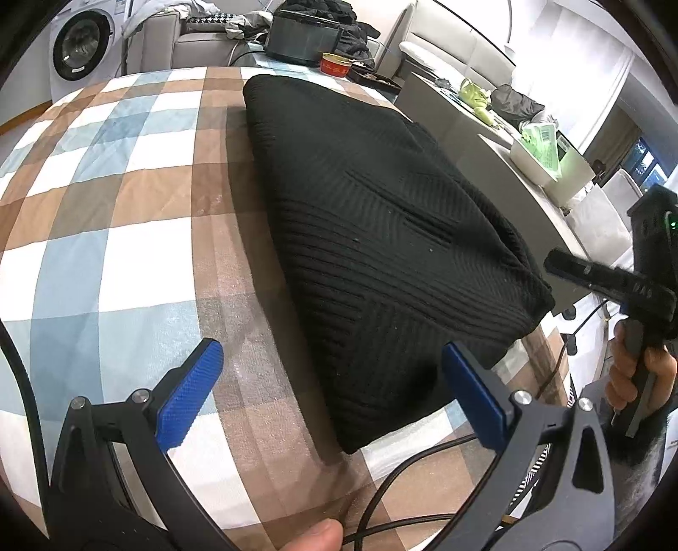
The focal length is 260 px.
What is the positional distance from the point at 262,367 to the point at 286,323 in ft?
0.106

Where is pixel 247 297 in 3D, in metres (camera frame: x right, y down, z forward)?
(-0.054, 0.019, 0.160)

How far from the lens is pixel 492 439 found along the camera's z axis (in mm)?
61

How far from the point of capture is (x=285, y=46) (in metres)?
0.810

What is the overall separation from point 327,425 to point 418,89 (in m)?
1.093

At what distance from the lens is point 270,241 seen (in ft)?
0.623

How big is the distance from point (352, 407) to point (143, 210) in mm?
201

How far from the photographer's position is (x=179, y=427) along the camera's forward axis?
2.64 inches

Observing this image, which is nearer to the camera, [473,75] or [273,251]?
[273,251]

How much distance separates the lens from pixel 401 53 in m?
2.061

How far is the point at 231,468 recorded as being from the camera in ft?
0.327

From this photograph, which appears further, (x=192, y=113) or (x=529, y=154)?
(x=529, y=154)

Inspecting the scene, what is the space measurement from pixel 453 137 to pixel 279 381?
802 millimetres

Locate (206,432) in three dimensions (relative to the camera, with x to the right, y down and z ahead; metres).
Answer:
(-0.066, 0.087, 0.106)

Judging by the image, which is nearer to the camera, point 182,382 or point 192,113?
point 182,382

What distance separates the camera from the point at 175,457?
92mm

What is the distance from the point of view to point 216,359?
11.0 centimetres
